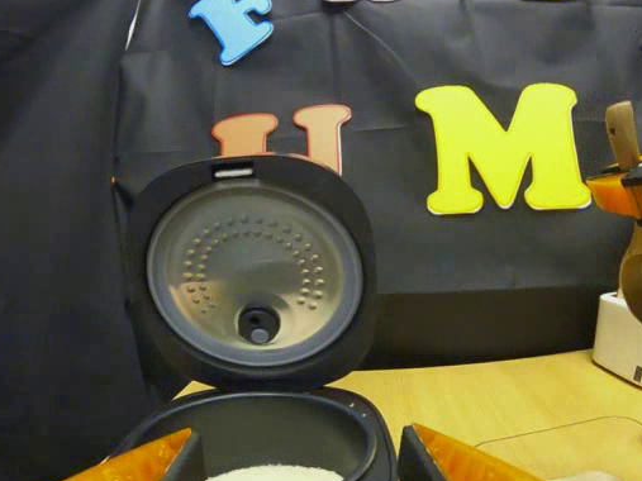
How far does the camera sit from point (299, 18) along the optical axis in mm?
838

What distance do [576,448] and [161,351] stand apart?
0.511 m

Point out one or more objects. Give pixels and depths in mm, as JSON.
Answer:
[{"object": "white box-like holder", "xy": [636, 352], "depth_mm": 497}, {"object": "table", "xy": [516, 415], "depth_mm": 499}]

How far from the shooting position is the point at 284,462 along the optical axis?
33.3cm

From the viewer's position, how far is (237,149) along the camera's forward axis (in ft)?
2.843

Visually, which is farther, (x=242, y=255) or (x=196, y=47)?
(x=196, y=47)

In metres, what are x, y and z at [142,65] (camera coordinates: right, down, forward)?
(-0.475, -0.549, 0.919)

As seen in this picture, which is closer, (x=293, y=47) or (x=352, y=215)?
(x=352, y=215)

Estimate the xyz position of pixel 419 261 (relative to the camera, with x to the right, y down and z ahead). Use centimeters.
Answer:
(19.1, 4.4, 76.0)

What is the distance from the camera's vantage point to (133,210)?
31.2 cm

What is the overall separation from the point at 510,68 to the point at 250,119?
578 mm

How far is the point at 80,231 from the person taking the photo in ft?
2.674

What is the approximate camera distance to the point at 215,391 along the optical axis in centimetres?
34.9

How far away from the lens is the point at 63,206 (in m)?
0.784

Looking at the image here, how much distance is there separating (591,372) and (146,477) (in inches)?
30.45

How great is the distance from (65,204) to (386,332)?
783 millimetres

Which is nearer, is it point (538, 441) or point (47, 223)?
point (538, 441)

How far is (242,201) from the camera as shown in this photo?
319mm
